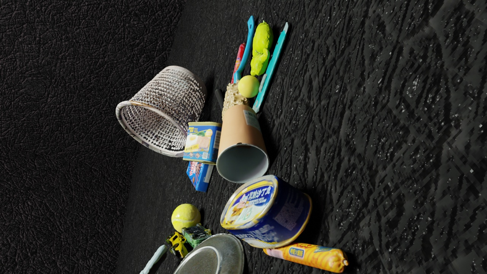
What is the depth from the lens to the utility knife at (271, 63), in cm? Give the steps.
Edges: (287, 22), (254, 111)
Physical span parallel to the image plane ≈ 16.0 cm
Span in pixels = sqrt((287 - 254)^2 + (111 - 22)^2) = 95 px
Focal length ≈ 350 px
Distance from the camera = focal length * physical span / span in pixels = 350 * 16.0 / 95 = 58.9 cm
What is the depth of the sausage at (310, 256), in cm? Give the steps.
Edges: (262, 248), (344, 269)
Physical span parallel to the image plane ≈ 9.0 cm
Span in pixels = sqrt((344 - 262)^2 + (269 - 248)^2) = 85 px
Distance from the camera = focal length * physical span / span in pixels = 350 * 9.0 / 85 = 37.1 cm
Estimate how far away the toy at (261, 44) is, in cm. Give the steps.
Edges: (265, 21), (254, 75)
Physical span parallel to the image plane ≈ 10.0 cm
Span in pixels = sqrt((265 - 254)^2 + (75 - 21)^2) = 55 px
Distance from the camera = focal length * physical span / span in pixels = 350 * 10.0 / 55 = 63.6 cm
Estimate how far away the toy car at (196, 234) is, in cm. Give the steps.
Edges: (189, 244), (209, 229)
Physical span parallel to the image plane ≈ 5.2 cm
Span in pixels = sqrt((209 - 189)^2 + (244 - 229)^2) = 25 px
Distance from the camera = focal length * physical span / span in pixels = 350 * 5.2 / 25 = 72.8 cm
